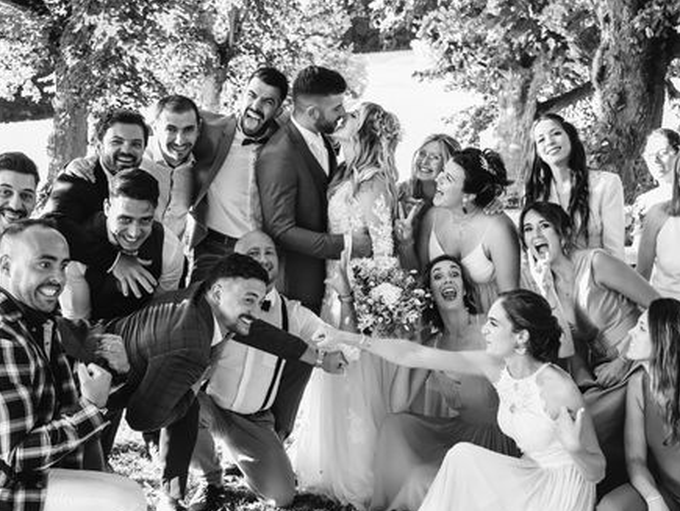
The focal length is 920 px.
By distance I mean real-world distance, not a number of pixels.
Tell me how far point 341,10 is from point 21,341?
49.5ft

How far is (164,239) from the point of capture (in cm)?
535

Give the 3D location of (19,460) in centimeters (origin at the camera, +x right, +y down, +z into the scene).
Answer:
(-123, 79, 353)

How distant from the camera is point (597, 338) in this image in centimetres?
554

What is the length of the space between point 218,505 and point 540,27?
10.1 meters

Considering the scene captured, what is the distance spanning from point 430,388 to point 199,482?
5.01 ft

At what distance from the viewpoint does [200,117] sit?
6.05 meters

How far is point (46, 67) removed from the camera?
23.4 metres

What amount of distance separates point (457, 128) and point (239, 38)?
22.7ft

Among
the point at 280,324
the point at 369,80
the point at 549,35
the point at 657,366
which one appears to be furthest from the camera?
the point at 369,80

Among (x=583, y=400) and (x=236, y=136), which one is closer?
(x=583, y=400)

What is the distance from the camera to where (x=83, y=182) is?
531cm

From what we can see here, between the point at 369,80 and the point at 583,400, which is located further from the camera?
the point at 369,80

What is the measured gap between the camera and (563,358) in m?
5.44

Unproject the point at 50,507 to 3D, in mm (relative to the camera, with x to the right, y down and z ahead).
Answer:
(-1158, 1008, 3686)

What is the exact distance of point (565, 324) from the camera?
5447mm

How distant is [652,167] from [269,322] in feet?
12.7

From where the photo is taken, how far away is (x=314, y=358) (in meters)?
5.29

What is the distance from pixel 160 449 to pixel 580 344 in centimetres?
258

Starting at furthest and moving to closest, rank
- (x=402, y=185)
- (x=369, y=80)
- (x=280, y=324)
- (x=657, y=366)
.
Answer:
(x=369, y=80), (x=402, y=185), (x=280, y=324), (x=657, y=366)

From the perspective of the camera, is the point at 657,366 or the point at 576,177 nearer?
the point at 657,366

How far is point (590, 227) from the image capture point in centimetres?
591

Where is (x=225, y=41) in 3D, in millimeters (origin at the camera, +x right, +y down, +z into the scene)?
(-2740, -5143, 22244)
